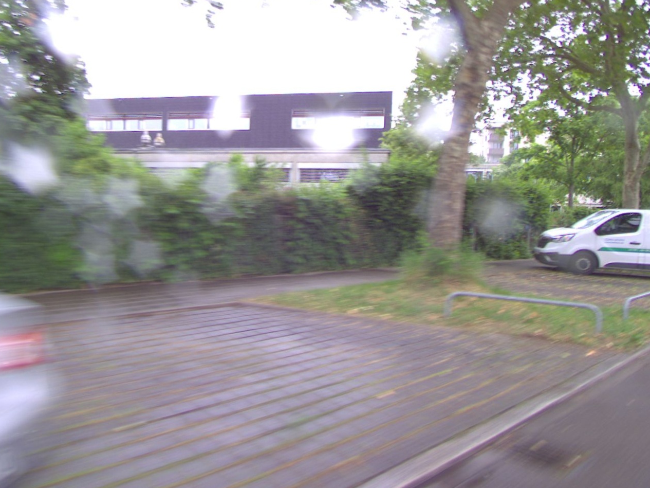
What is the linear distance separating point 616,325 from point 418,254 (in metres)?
3.05

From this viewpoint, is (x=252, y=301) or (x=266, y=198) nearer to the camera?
(x=252, y=301)

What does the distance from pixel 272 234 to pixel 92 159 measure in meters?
7.17

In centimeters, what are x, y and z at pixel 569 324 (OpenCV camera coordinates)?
(331, 105, 746)

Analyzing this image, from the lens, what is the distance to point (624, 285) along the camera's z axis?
13267 millimetres

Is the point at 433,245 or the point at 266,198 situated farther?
the point at 266,198

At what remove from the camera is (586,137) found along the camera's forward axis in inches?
1104

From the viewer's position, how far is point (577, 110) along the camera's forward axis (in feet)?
96.4

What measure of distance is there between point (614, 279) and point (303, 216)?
8.60 m

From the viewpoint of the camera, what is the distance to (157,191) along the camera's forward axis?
922 cm

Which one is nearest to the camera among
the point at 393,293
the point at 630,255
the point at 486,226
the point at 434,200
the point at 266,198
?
the point at 393,293

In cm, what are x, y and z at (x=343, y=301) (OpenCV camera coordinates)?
(27, 86, 805)

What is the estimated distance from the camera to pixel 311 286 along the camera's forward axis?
8951 millimetres

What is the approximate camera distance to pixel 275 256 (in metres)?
11.2

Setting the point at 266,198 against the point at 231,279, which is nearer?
the point at 231,279

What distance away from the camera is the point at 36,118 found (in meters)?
16.9

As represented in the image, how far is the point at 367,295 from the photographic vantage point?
8.61 meters

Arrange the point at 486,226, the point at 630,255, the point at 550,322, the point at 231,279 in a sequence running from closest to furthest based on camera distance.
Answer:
the point at 550,322, the point at 231,279, the point at 630,255, the point at 486,226

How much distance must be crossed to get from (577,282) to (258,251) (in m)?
7.92

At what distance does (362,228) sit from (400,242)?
1.62 m

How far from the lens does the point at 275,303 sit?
25.3ft

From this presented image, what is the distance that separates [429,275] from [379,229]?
514 centimetres

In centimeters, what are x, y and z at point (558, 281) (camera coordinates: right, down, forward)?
(563, 85, 1322)
